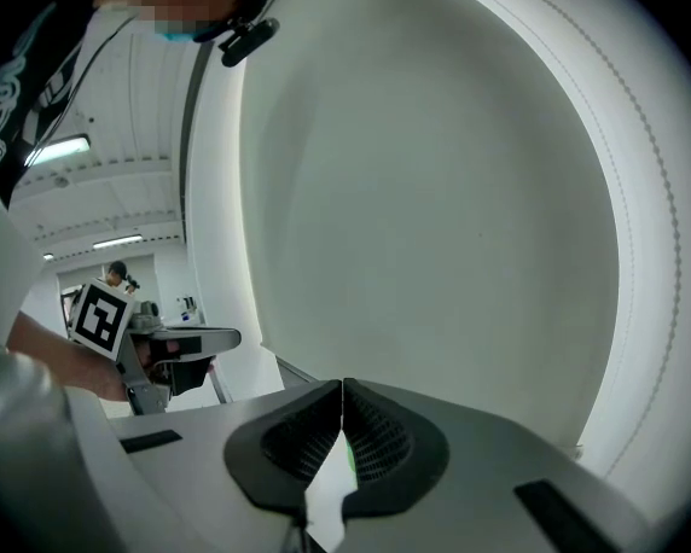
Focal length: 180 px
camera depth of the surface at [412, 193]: 18.2 cm
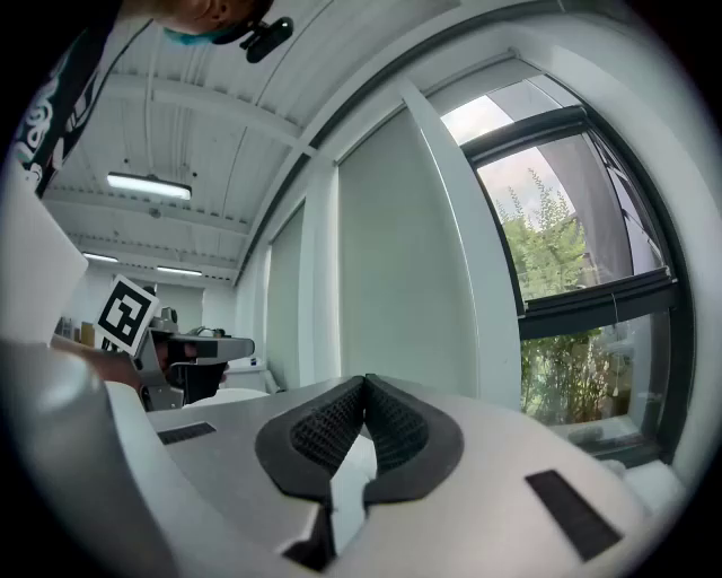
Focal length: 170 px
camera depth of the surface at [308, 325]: 103.0 cm
